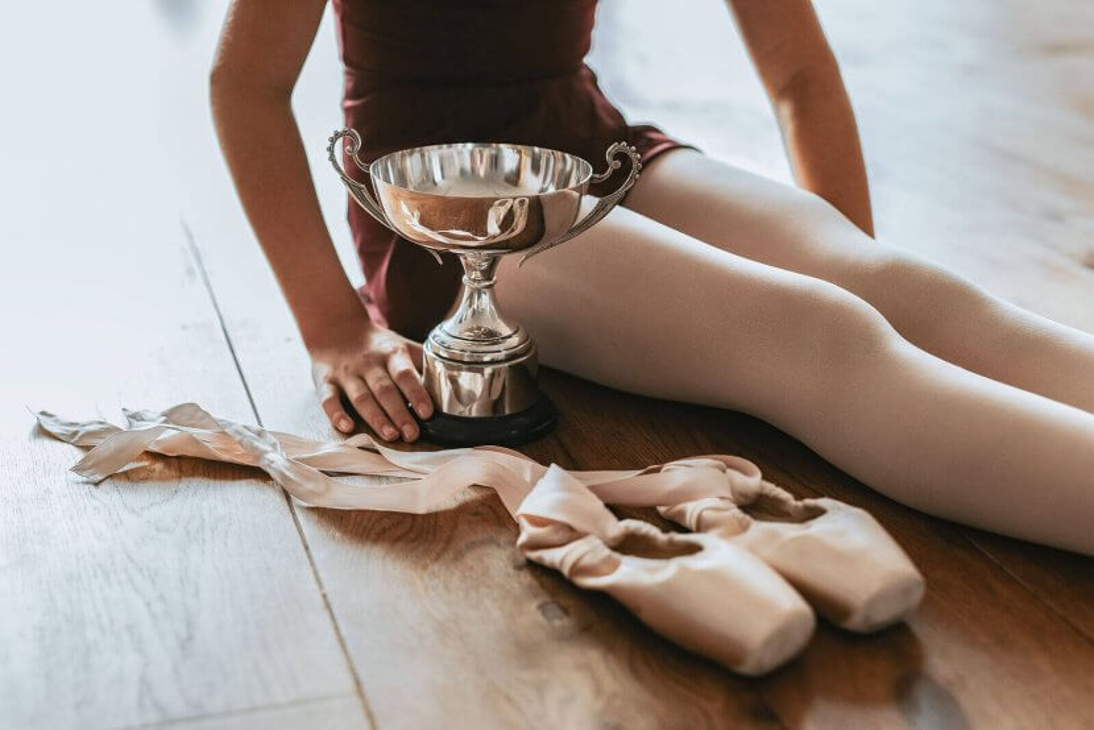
Grasp planning: width of the silver trophy? [cm] Number only.
21

For a two-finger grasp, how wide is the pointe shoe at pixel column 668, row 576? [cm] Number only.
6

Please tell me the depth of the pointe shoe at pixel column 668, row 576 as seen from the camera. [cm] Number only.
118

Any idea how far the silver trophy at pixel column 483, row 232 is from the pointe shoe at pixel column 668, row 576? [cm] Number only.
30

distance from camera to the silver trophy? [cm] Number only.
136

